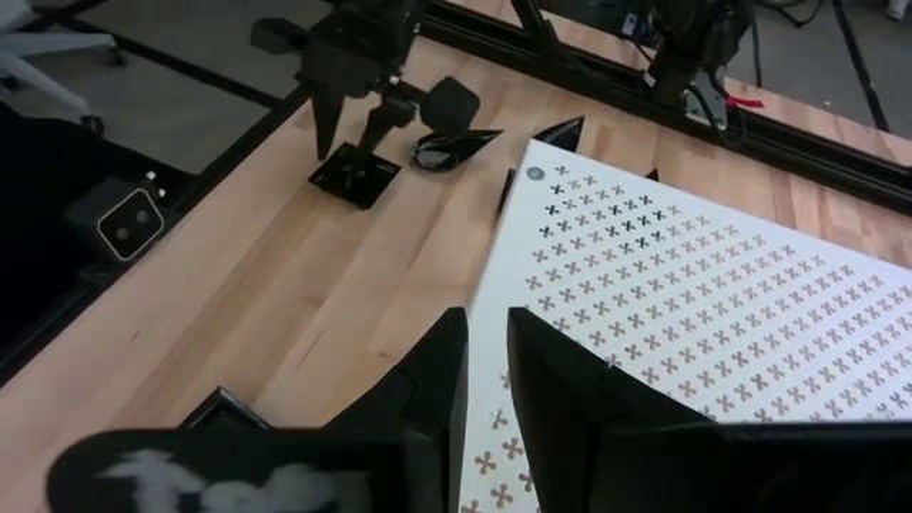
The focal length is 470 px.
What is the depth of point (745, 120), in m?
0.567
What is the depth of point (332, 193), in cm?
41.2
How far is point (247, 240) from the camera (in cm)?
37.4
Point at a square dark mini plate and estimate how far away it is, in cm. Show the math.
Pixel: (356, 175)
Opposite edges: (326, 161), (384, 189)
Span in pixels = sqrt((384 - 326)^2 + (189 - 161)^2) = 64 px
Real span: about 6.0 cm
Distance from the camera = focal length * real span / span in pixels = 470 * 6.0 / 64 = 44.1 cm
